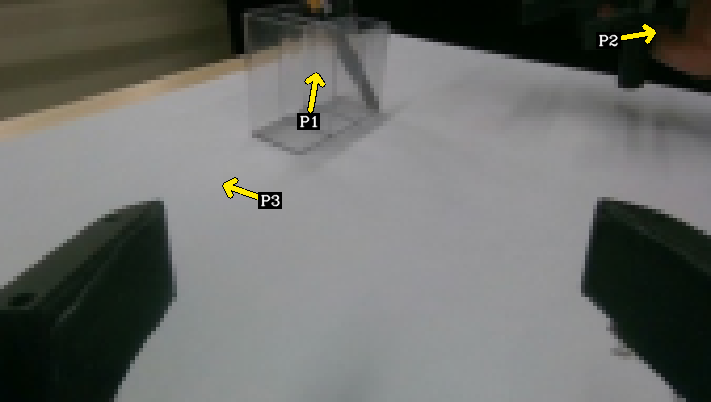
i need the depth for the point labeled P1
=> Approx. 12.4 inches.
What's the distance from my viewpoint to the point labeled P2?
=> Approx. 16.3 inches.
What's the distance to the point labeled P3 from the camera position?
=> Approx. 11.6 inches.
